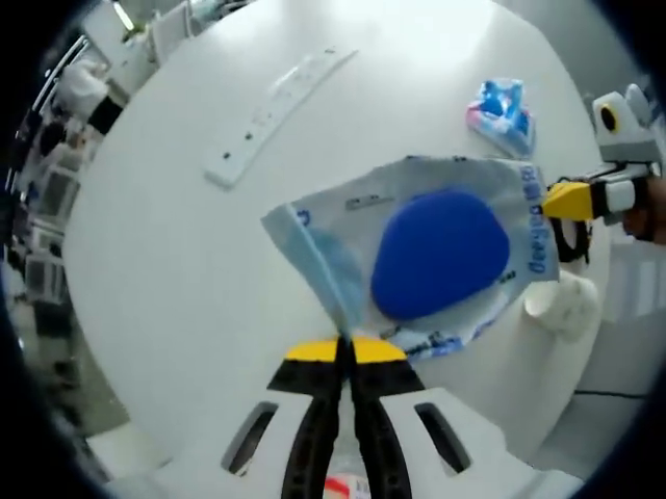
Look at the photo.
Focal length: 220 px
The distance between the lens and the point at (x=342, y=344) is 10.0 centimeters.
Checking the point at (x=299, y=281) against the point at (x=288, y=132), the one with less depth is the point at (x=299, y=281).
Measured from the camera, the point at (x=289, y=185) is 20.5 centimeters away.
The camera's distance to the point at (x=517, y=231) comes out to 12.5 centimeters.
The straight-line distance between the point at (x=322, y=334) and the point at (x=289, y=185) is 14.1 centimeters.
